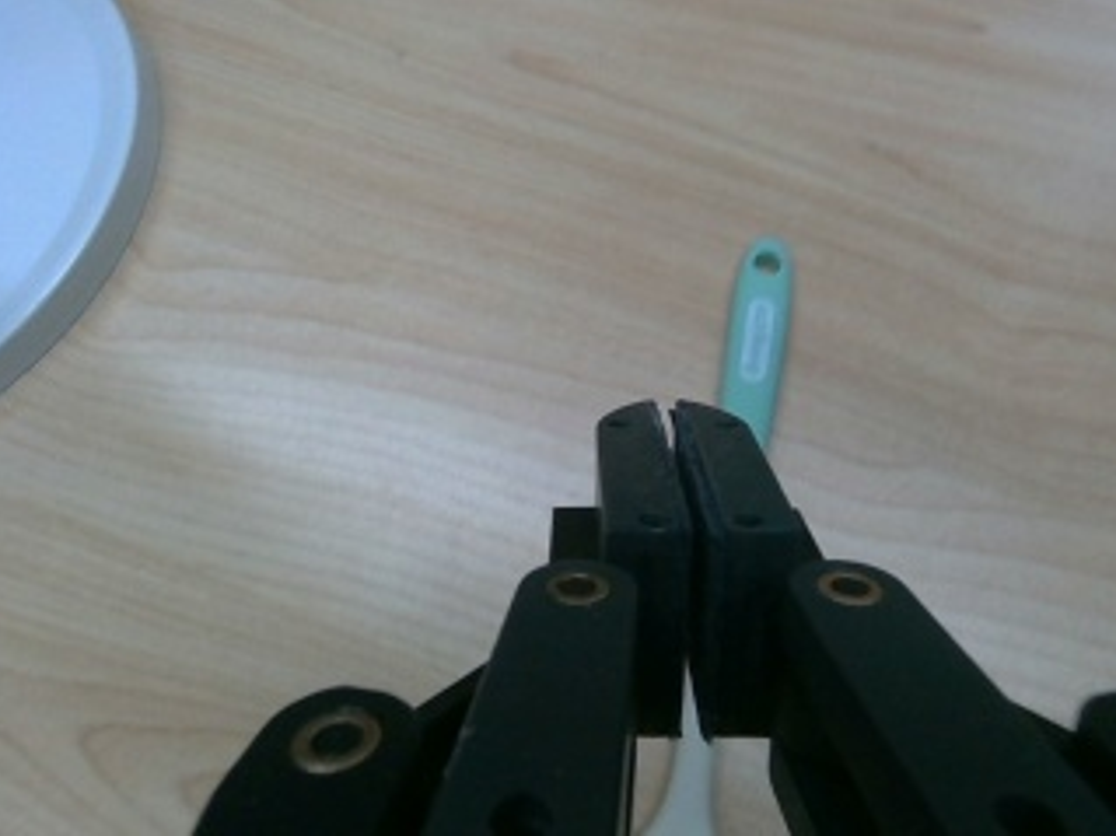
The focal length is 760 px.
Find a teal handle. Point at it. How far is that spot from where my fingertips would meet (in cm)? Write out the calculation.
Where the fingertips would meet: pixel (659, 474), depth ~ 11.2 cm
Teal handle: pixel (753, 358), depth ~ 19.8 cm
Ahead = object depth - fingertip depth = 19.8 - 11.2 = 8.6 cm
Right of the fingertips ~ 3.1 cm
Down from the fingertips ~ -2.4 cm
Distance = sqrt(ahead**2 + right**2 + down**2) = sqrt(8.6**2 + 3.1**2 + (-2.4)**2) = 9.5 cm
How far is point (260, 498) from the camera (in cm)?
19.3
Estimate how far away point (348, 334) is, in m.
0.208
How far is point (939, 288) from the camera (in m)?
0.207
